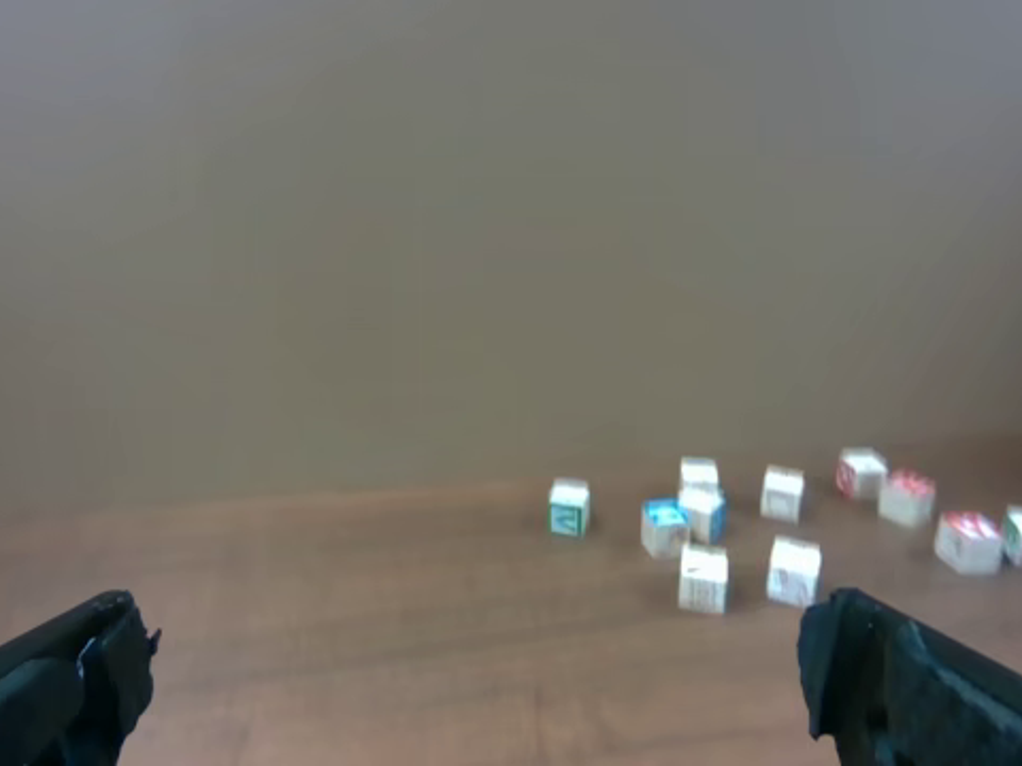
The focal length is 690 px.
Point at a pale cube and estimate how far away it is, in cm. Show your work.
Position in the image: (703, 586)
Edge pixels: (703, 547), (703, 611)
Size in pixels = 611 − 547 = 64 px
Real size ≈ 4.3 cm
Depth = focal length × real size / size in pixels = 690 × 4.3 / 64 = 46.4 cm
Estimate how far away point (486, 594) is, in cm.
49.9
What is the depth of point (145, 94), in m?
0.523
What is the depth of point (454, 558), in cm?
54.5
